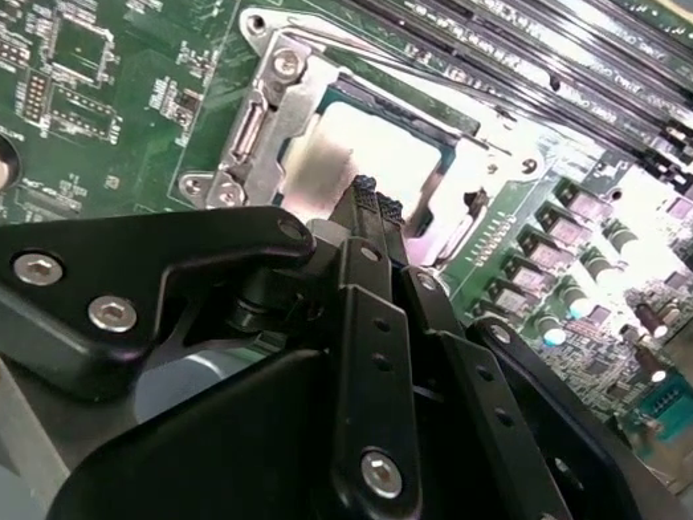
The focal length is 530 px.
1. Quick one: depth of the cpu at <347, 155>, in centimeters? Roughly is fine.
~16 cm
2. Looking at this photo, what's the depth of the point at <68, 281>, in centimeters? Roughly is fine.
~7 cm
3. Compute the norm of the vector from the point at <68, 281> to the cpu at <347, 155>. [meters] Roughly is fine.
~0.10 m
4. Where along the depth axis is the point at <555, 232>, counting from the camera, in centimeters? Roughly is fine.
~17 cm
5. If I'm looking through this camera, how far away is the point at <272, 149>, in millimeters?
~161 mm
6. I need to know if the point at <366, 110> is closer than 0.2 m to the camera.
yes
